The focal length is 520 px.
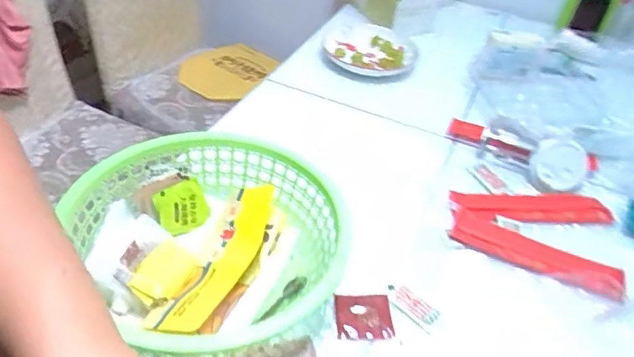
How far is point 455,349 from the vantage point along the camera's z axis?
60.2 cm

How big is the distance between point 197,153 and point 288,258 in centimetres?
18.6

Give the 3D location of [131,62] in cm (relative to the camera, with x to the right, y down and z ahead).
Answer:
(-52.9, -33.0, 147.5)

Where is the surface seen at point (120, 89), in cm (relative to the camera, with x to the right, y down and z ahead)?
(-55.9, -25.2, 147.3)

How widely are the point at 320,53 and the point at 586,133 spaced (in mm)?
539

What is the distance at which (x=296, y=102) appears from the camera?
1046 mm

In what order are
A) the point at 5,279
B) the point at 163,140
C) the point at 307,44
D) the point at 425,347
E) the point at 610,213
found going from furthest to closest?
the point at 307,44 > the point at 610,213 > the point at 163,140 > the point at 425,347 > the point at 5,279

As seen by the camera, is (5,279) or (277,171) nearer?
(5,279)

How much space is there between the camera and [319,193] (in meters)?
0.663

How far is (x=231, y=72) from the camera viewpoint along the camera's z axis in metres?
1.637

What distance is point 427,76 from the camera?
3.696ft

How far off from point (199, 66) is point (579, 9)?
3.623 feet

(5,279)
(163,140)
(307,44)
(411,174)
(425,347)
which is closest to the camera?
(5,279)

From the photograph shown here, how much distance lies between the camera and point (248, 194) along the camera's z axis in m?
0.684

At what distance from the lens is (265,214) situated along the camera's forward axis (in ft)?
2.181

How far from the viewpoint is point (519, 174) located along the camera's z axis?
0.863m

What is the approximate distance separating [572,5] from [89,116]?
1.271 m

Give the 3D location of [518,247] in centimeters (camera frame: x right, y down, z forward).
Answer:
(28.3, 9.7, 72.8)

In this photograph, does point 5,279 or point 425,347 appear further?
point 425,347

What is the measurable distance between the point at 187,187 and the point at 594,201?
62.6 centimetres

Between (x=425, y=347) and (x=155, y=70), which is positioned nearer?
(x=425, y=347)

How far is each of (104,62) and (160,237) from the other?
99.1cm

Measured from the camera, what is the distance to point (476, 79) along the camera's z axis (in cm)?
108.2
